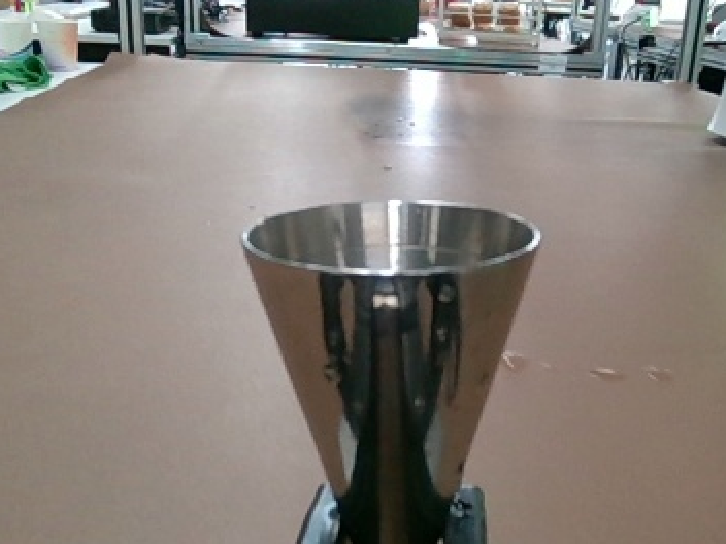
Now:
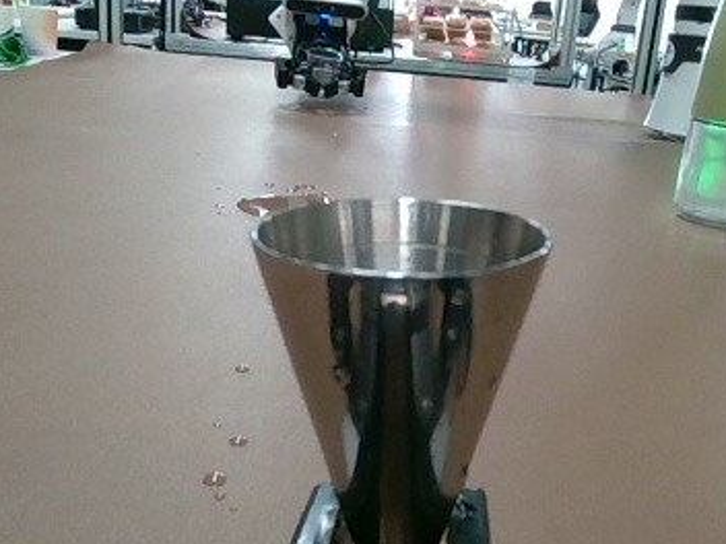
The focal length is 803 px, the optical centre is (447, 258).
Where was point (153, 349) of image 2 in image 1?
out of view
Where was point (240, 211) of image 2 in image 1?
hidden
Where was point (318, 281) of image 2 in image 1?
moved
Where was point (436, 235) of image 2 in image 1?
moved
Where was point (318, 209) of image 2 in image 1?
moved
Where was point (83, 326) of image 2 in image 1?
[179, 515]
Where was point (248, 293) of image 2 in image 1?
hidden
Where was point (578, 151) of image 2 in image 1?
[651, 171]
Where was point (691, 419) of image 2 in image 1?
out of view
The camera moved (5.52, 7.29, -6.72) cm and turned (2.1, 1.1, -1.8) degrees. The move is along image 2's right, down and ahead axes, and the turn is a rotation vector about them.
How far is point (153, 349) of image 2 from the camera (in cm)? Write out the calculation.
In image 1: out of view, so can't triangulate
Estimated depth ~ 34.4 cm
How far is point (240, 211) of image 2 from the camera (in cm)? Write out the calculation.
In image 1: hidden, so can't triangulate
Estimated depth ~ 56.8 cm
